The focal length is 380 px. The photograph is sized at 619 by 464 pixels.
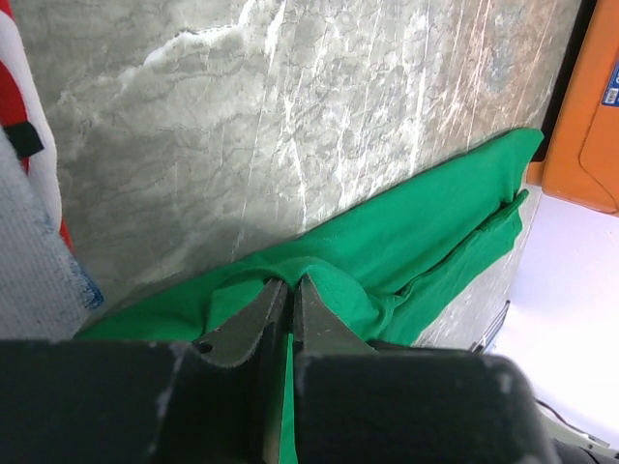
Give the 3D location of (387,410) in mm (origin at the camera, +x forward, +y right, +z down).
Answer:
(31, 6, 14)

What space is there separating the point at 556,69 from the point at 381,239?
0.452 meters

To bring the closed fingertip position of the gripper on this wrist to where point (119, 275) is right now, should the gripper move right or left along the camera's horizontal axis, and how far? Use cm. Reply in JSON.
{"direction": "left", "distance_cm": 6.5}

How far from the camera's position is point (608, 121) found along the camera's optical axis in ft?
1.652

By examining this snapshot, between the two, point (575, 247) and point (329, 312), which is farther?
point (575, 247)

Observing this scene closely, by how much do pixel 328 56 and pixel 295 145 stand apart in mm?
46

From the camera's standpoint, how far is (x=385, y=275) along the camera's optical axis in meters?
0.296

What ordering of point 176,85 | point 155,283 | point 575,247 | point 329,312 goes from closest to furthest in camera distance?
point 329,312
point 176,85
point 155,283
point 575,247

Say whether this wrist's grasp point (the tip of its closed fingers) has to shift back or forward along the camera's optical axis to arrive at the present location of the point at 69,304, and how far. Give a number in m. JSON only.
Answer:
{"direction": "back", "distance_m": 0.084}

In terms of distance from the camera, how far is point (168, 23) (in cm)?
12.5

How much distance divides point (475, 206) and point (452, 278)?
83 mm

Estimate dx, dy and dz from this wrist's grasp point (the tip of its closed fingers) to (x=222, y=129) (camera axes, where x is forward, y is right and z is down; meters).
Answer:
(0.005, -0.029, -0.061)

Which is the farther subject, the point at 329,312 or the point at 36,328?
the point at 329,312

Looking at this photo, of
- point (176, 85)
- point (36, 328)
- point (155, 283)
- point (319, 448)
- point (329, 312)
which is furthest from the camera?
point (155, 283)

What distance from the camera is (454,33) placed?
0.271 m

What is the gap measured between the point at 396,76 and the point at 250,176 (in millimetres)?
124

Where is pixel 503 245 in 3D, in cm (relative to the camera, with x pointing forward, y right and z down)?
(53.6, 27.8, 1.5)

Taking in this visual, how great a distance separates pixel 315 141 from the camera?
20.0 centimetres

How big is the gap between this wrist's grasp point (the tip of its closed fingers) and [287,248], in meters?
0.056

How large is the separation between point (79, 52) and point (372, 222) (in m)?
0.193

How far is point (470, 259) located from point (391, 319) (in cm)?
18.7

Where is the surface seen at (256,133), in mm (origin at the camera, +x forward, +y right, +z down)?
(169, -23, -45)

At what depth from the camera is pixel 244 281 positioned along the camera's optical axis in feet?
0.582

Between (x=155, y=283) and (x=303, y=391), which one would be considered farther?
(x=155, y=283)

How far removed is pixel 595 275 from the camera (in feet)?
2.644

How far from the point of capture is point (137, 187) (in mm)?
136

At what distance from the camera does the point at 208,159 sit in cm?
15.4
